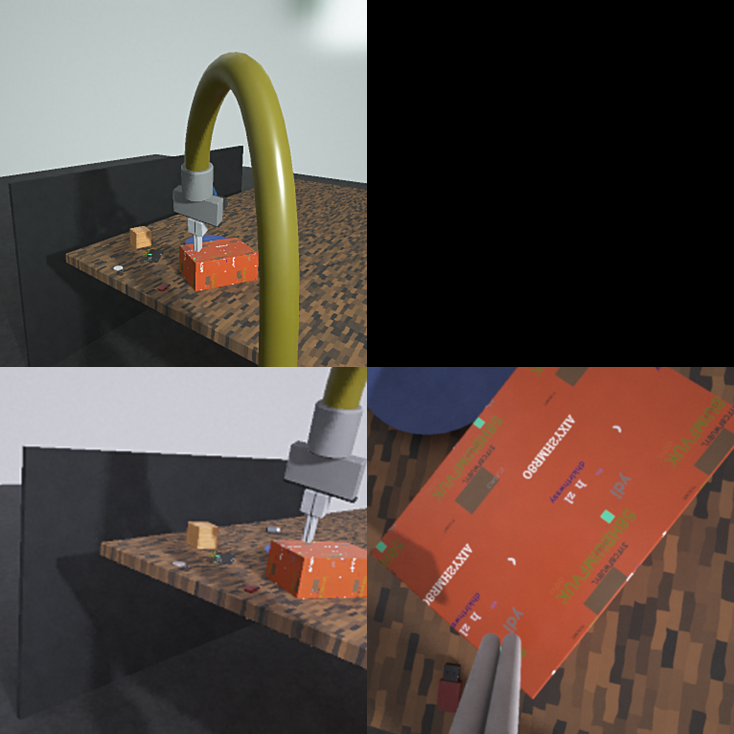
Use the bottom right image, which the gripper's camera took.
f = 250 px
To reach the plug, how far do I go left or right, up or down, forward or back?
left: 5 centimeters; down: 8 centimeters; forward: 8 centimeters
